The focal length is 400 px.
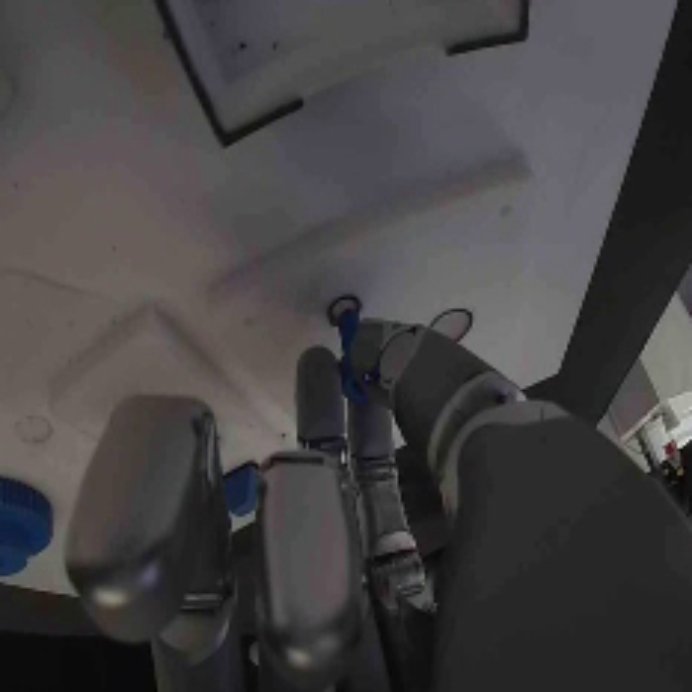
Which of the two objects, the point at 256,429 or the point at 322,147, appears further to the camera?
the point at 256,429

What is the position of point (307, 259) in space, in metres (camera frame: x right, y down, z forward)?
(-0.012, -0.022, 0.129)

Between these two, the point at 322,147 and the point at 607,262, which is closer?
the point at 322,147

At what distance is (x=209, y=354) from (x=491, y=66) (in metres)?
0.116

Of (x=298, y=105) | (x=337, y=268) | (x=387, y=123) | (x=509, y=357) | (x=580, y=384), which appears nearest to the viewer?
(x=298, y=105)

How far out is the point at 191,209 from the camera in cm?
11.0

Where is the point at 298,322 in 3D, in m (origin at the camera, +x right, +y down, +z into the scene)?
(-0.017, -0.007, 0.148)

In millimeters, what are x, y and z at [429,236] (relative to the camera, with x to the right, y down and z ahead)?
(26, -30, 134)

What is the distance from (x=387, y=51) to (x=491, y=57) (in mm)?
36

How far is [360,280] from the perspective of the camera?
5.53 inches

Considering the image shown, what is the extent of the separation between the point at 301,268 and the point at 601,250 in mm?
142

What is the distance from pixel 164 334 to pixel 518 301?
0.147 meters

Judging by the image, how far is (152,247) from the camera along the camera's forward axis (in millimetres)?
113

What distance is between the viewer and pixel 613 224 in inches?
6.20

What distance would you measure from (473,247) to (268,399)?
0.097 meters

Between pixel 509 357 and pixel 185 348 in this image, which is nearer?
pixel 185 348

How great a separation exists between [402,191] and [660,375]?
1.618 metres

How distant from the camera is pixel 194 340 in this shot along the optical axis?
141 mm

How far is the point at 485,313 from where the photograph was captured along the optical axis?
0.176 meters

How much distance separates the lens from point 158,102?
88mm

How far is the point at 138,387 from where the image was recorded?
0.470 ft

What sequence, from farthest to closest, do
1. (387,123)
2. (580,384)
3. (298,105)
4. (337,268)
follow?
(580,384), (337,268), (387,123), (298,105)

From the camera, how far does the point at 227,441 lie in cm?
18.3
